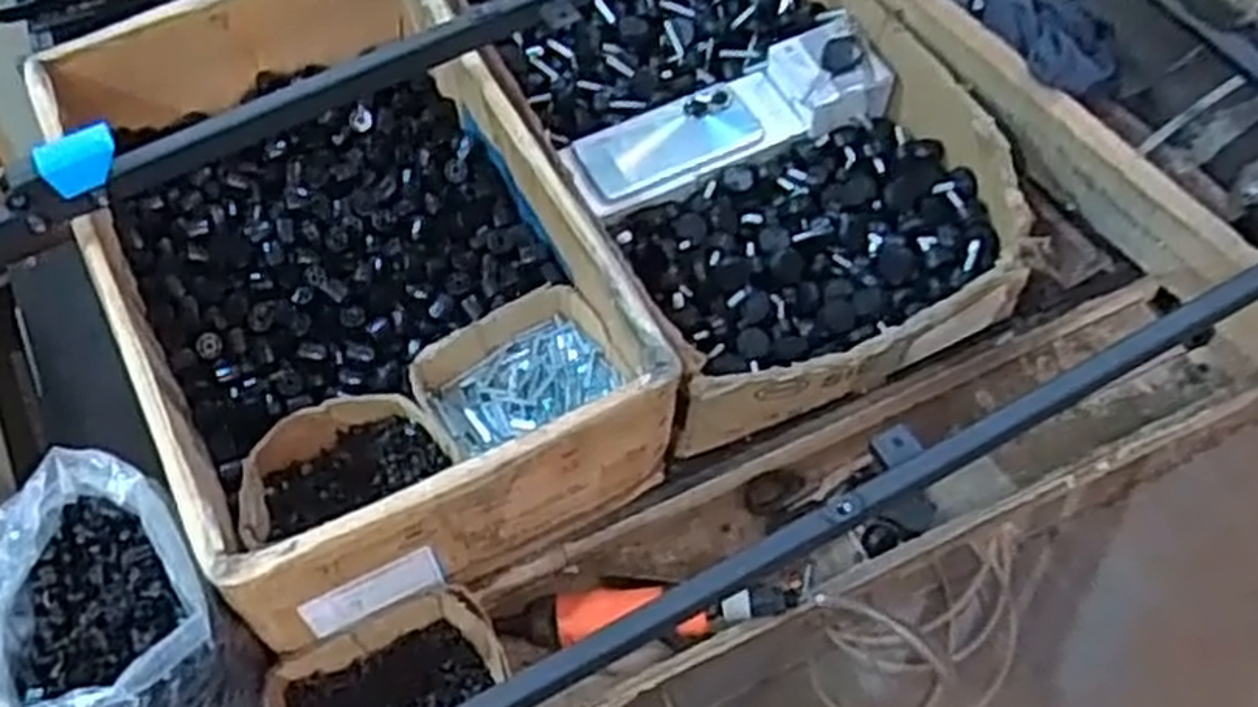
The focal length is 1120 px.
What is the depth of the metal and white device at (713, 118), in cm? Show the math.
Endpoints: (585, 198), (878, 54)
True span ≈ 29.2 cm
Span in the image = √((878 − 585)² + (198 − 54)²) = 326 px
Distance = focal length × true span ÷ span in the image = 1120 × 29.2 ÷ 326 = 100.3 cm
